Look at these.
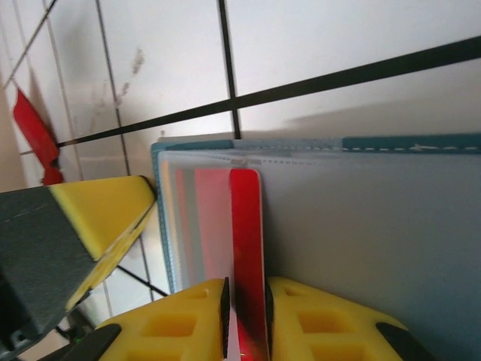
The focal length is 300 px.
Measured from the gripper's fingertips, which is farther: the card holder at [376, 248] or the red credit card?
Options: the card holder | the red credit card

the card holder

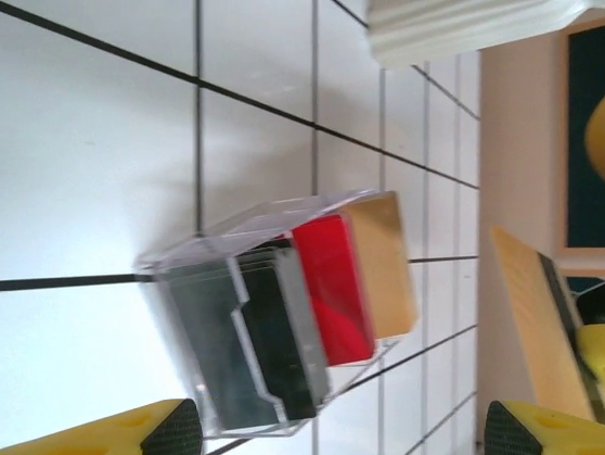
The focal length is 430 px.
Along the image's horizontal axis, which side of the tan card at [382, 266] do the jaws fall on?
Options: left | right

left

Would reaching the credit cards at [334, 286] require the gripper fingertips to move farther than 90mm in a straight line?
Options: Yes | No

Yes

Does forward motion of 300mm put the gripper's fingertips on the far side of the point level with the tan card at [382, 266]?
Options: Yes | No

Yes

